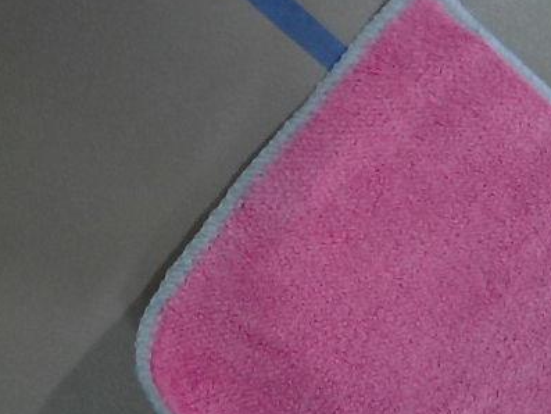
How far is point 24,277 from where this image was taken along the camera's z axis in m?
0.20

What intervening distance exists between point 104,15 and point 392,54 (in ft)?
0.30

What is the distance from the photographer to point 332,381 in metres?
0.22

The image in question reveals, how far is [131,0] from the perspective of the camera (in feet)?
0.67

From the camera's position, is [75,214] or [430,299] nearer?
[75,214]

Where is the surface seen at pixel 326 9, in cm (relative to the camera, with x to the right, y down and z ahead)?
(1.7, -6.4, 21.8)

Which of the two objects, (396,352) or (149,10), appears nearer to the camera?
(149,10)

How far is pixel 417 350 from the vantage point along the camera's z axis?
0.23 m

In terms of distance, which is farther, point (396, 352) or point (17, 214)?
point (396, 352)

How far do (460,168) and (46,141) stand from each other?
134 millimetres

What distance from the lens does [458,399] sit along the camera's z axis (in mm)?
238

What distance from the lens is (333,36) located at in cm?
22.0

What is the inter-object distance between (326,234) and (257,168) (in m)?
0.03

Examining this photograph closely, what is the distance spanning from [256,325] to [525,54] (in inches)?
5.34

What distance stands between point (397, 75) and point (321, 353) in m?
0.10

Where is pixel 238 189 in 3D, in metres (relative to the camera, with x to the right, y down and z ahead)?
(-0.012, -0.005, 0.215)

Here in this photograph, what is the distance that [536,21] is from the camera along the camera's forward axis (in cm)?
23.9

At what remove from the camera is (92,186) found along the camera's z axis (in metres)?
0.21

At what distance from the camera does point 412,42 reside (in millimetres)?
225

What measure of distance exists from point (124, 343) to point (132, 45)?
9.0 centimetres

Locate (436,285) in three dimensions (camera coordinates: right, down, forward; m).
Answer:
(0.056, 0.027, 0.233)
